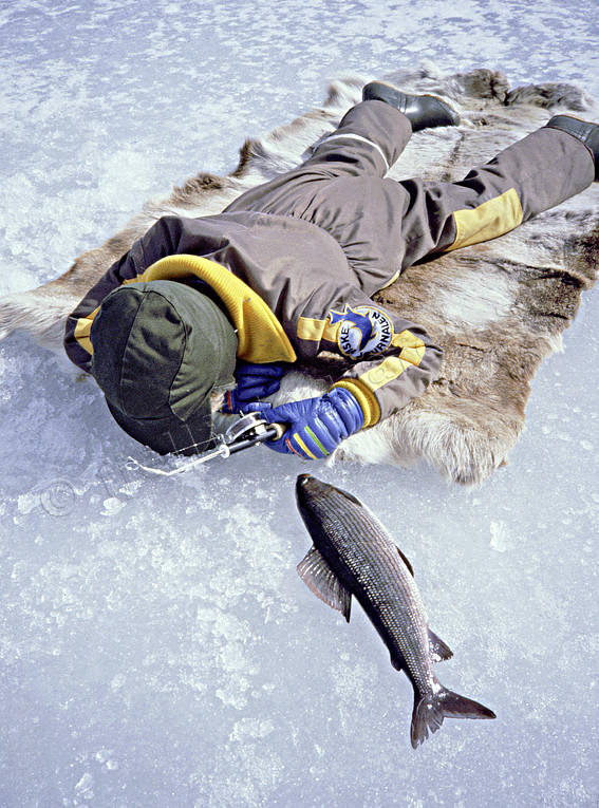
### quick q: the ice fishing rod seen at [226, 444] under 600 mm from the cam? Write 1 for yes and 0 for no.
0

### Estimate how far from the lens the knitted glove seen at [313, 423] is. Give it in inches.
Approximately 53.1 in.

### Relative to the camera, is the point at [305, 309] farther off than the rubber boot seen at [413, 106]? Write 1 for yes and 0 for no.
0

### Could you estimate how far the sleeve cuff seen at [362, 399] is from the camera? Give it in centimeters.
Looks like 137.6 cm.

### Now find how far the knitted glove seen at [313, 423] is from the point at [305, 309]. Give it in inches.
Roughly 7.4 in in a straight line.

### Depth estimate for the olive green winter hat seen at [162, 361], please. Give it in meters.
It's 1.215 m away.

